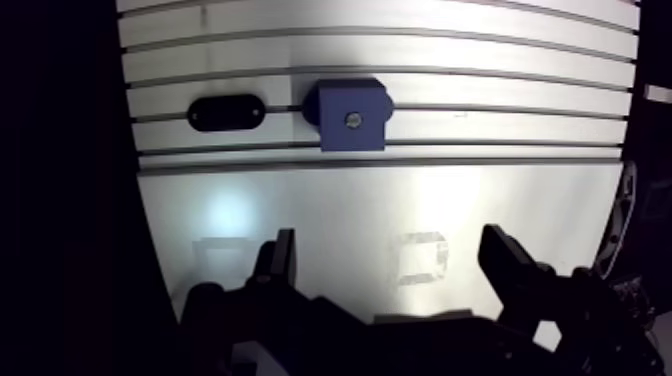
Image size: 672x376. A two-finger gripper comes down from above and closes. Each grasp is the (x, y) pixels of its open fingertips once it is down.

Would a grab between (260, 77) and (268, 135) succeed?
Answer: No

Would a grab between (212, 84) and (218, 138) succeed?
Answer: Yes

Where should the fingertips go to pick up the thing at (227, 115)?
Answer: [[225, 86], [228, 135]]

